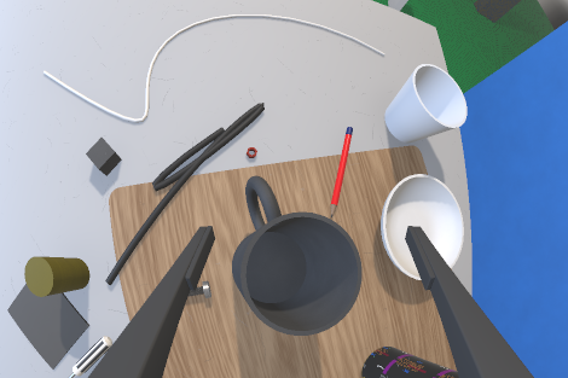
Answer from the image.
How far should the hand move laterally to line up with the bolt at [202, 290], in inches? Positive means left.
3.7
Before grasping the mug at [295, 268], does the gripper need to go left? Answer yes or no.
yes
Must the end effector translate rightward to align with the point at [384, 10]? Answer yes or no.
yes
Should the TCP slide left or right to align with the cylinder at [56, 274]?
left
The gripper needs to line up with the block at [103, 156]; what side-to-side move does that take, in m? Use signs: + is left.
0.187
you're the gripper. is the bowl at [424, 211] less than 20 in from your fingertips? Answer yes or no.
yes
